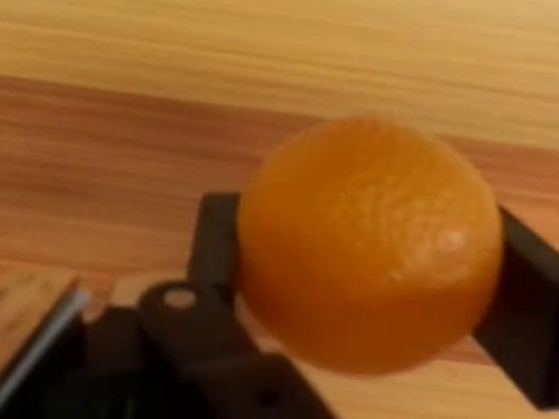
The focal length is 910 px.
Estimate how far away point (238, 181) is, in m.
0.226
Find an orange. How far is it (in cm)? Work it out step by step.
Pixel: (369, 245)
Edge pixels: (239, 246), (502, 246)
Size in the image = 502 - 239 = 263 px
Actual size: about 4.1 cm
Distance from the camera = focal length * actual size / size in the image = 910 * 4.1 / 263 = 14.2 cm
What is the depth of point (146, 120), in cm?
22.1
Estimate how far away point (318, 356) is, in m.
0.145
